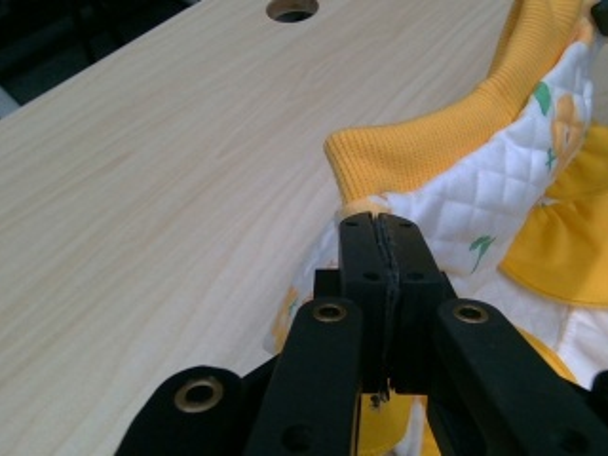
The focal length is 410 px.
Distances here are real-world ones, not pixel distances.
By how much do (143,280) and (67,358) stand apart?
54mm

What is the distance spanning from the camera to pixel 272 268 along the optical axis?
24.3 centimetres

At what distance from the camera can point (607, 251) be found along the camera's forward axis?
214 mm

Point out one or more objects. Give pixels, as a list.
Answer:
- orange ribbed band (432, 143)

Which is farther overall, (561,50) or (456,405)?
(561,50)

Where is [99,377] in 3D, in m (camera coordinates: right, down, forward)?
(-0.105, 0.077, 0.222)

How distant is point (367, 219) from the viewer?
0.098 metres

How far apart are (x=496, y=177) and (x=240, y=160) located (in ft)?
0.687

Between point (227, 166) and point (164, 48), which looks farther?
point (164, 48)

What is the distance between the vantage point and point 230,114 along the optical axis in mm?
317

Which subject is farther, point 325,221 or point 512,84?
point 325,221

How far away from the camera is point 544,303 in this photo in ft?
0.682

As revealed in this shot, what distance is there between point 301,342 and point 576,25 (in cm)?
13.8

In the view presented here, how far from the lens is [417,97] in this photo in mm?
306

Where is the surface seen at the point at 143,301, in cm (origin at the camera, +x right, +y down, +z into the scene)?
(-9.0, 4.1, 24.2)

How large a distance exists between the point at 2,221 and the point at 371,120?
0.256 meters

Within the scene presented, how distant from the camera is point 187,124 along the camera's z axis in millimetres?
317

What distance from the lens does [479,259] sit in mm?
126
